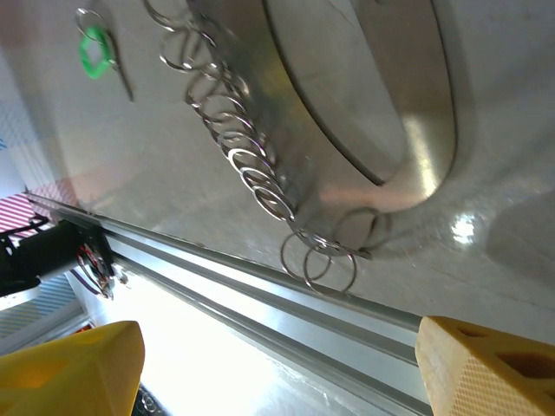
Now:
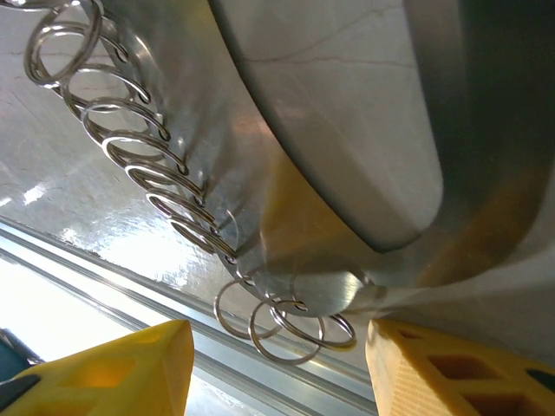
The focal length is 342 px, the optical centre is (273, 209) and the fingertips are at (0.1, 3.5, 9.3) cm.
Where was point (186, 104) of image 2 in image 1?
[265, 111]
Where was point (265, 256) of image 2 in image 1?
[313, 208]
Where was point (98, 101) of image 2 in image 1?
[217, 114]
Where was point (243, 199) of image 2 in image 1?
[298, 166]
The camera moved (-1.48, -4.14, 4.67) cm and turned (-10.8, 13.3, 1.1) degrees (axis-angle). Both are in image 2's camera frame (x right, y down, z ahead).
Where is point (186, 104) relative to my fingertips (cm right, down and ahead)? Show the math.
Same point in image 1: (265, 111)
Lens distortion: small
Without the rotation = (265, 111) rotated by (10.8, -13.3, -1.1) degrees = (177, 32)
Shift in y = 32 − 104 = -72 px
Pixels from centre = 32 − 209 = -177 px
Depth = (focal length × move down − pixels from centre × move ahead) / shift = (342 × (-4.14) − (-177) × 4.67) / (-72) = (-1415.88 − (-826.59)) / (-72) = -589.29 / (-72) = 8.2 cm
Right of the camera = (x − centre x) × depth / focal length = (186 − 273) × 8.2 / 342 = -2.1 cm
Down from the camera = (y − centre y) × depth / focal length = (104 − 209) × 8.2 / 342 = -2.5 cm
Offset = (right, down, depth) − fingertips = (-2.1, -2.5, 8.2) − (0.1, 3.5, 9.3) = (-2.2, -6.0, -1.1) cm
Between the fingers? no
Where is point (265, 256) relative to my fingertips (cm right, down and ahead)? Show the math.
Same point in image 1: (313, 208)
Lens distortion: small
Without the rotation = (313, 208) rotated by (10.8, -13.3, -1.1) degrees = (232, 142)
Shift in y = 142 − 256 = -114 px
Pixels from centre = 142 − 209 = -67 px
Depth = (focal length × move down − pixels from centre × move ahead) / shift = (342 × (-4.14) − (-67) × 4.67) / (-114) = (-1415.88 − (-312.89)) / (-114) = -1102.99 / (-114) = 9.7 cm
Right of the camera = (x − centre x) × depth / focal length = (265 − 273) × 9.7 / 342 = -0.2 cm
Down from the camera = (y − centre y) × depth / focal length = (256 − 209) × 9.7 / 342 = 1.3 cm
Offset = (right, down, depth) − fingertips = (-0.2, 1.3, 9.7) − (0.1, 3.5, 9.3) = (-0.3, -2.2, 0.4) cm
Between the fingers? maybe
